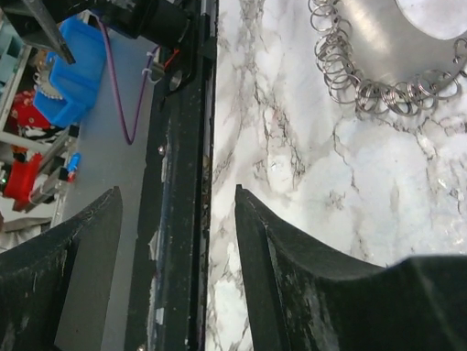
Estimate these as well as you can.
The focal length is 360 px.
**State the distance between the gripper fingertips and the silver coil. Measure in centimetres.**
17.6

